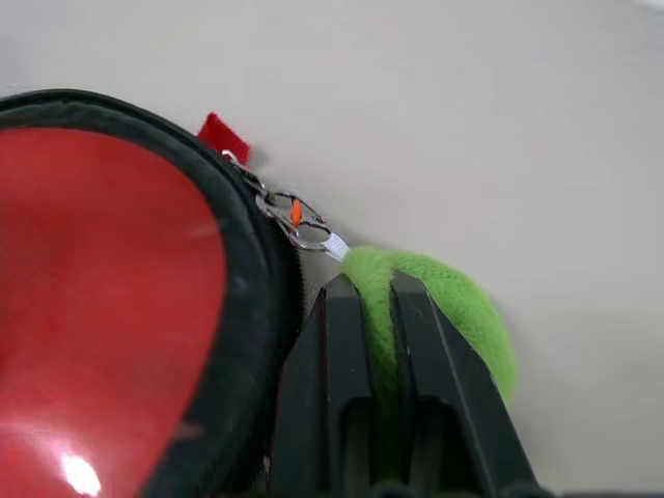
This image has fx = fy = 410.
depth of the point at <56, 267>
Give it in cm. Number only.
11.4
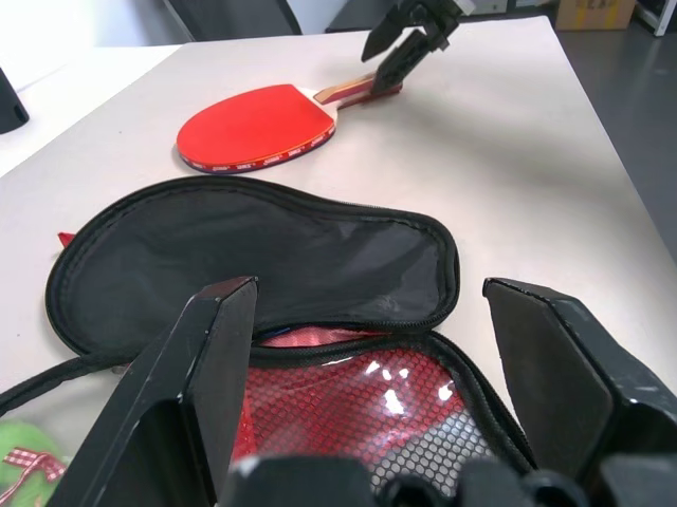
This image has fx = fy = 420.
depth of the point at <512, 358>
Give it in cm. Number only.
8.9
